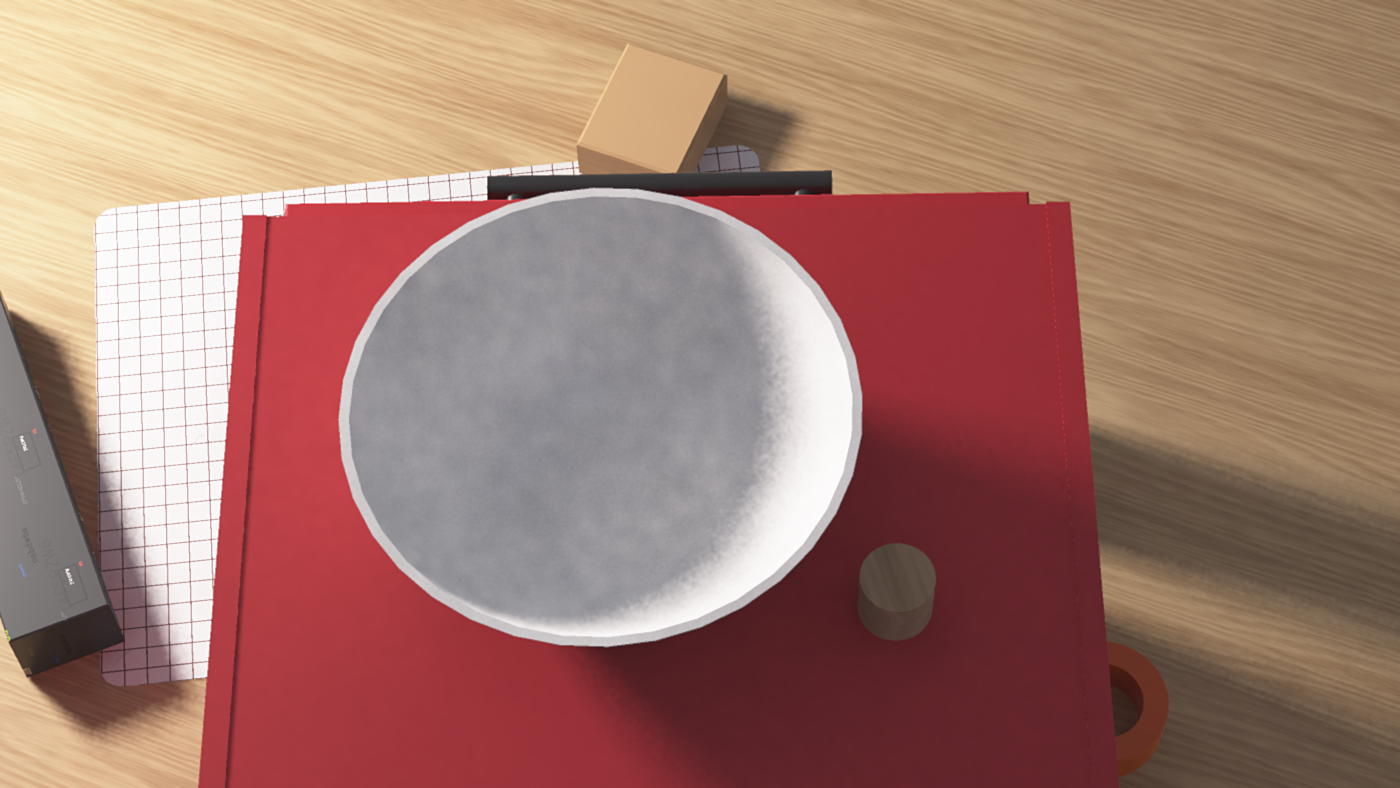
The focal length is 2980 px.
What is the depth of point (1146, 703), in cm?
117.8
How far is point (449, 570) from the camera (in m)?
0.882
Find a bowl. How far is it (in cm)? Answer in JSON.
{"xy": [600, 417], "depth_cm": 92.8}
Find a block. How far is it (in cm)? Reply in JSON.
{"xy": [652, 116], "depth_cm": 131.2}
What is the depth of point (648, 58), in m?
1.327
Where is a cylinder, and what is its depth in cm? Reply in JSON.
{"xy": [896, 591], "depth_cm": 87.9}
